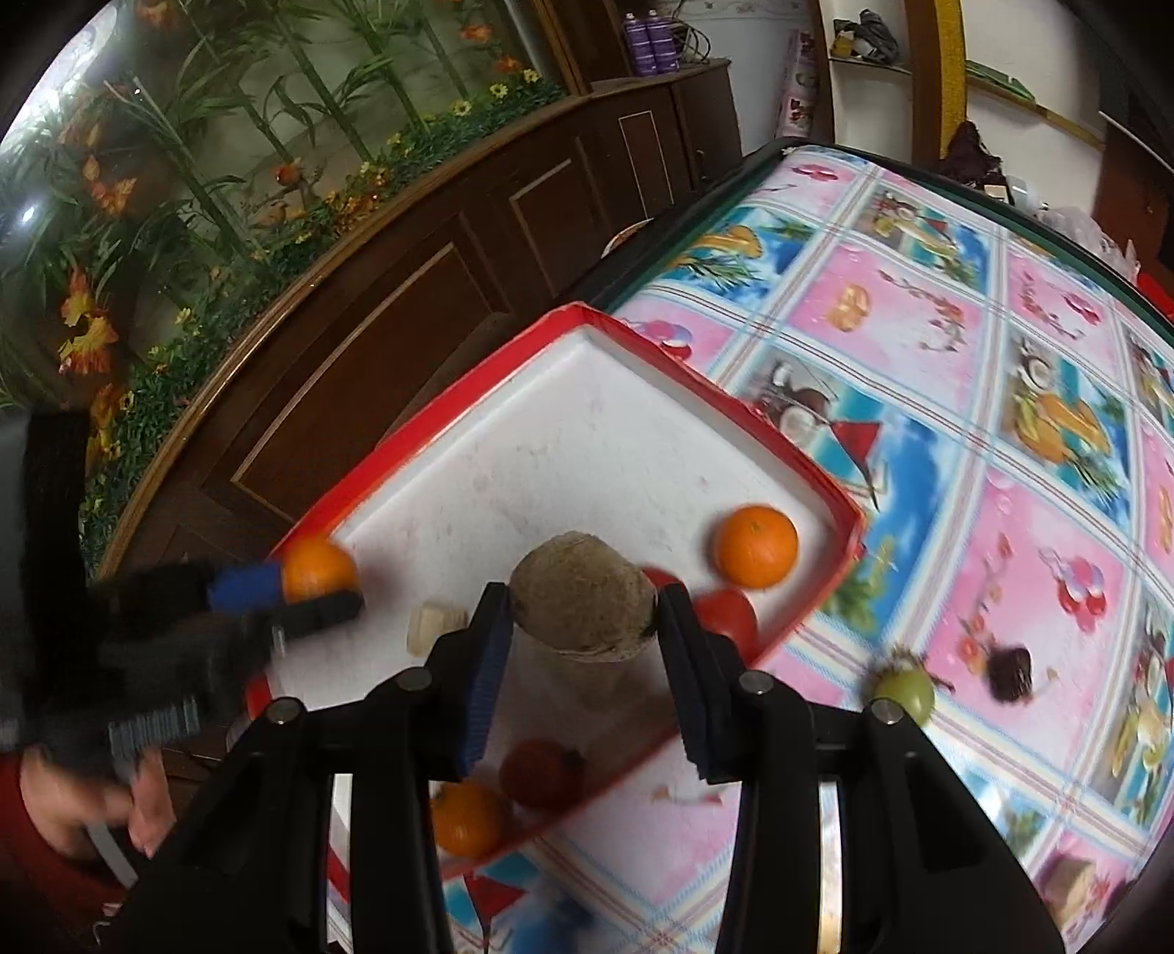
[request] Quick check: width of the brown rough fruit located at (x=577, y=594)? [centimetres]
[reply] For the brown rough fruit located at (x=577, y=594), the width is 4 centimetres.
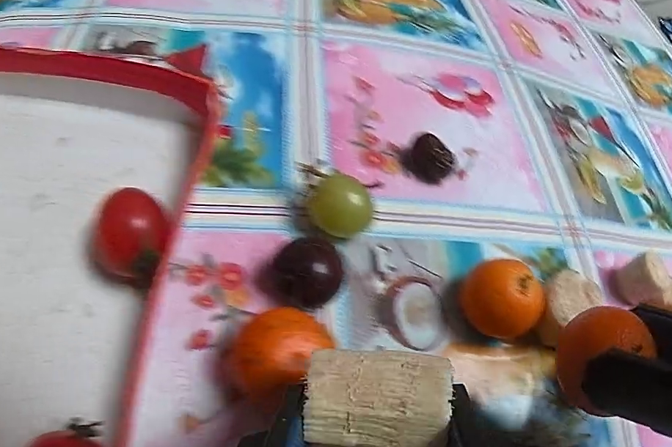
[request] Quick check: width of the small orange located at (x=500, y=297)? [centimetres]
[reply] For the small orange located at (x=500, y=297), the width is 3 centimetres.
